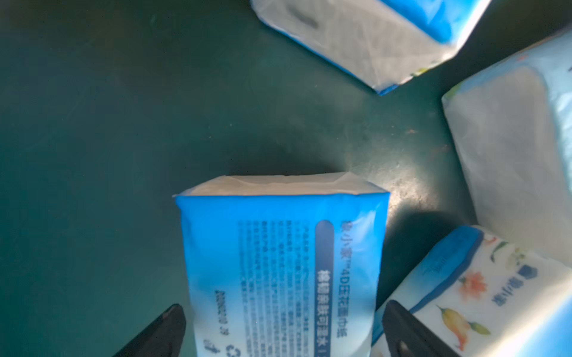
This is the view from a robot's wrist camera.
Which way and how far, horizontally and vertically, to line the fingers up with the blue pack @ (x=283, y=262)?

0.0 cm to the right; 2.5 cm up

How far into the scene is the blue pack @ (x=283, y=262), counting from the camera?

8.2 cm

